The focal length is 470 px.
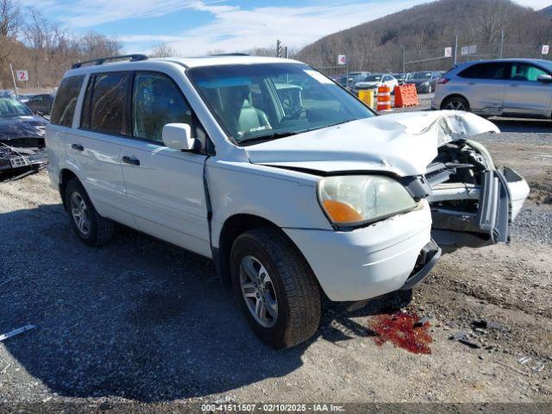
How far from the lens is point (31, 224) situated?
252 inches

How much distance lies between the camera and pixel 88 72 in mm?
5074

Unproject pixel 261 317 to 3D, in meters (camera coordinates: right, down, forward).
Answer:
(-0.10, 0.76, 3.22)

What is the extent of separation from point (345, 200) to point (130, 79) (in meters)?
2.59

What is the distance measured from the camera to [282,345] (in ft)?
10.1

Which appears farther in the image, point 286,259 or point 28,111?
point 28,111

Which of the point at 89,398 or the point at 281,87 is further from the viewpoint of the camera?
the point at 281,87

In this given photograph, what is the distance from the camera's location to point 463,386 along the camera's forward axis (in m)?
2.74

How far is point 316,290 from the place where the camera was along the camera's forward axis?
292 centimetres

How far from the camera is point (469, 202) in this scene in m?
3.78

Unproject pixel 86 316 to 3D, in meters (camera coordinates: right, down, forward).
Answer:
(-1.54, 0.89, 3.84)

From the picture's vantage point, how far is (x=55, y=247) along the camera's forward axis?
548 centimetres

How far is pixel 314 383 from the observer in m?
2.86

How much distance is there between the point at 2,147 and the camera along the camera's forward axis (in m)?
9.11

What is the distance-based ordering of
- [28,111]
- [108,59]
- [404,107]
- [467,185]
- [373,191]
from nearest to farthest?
1. [373,191]
2. [467,185]
3. [108,59]
4. [28,111]
5. [404,107]

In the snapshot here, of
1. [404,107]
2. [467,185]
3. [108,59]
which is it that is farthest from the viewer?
[404,107]

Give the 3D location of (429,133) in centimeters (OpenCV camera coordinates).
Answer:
(108, -52, 330)

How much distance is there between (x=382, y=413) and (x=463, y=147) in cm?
246

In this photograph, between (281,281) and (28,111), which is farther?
(28,111)

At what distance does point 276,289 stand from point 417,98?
2089 centimetres

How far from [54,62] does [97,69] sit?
7760 cm

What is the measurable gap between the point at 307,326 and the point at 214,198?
1.09 metres

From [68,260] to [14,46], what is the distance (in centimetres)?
7053
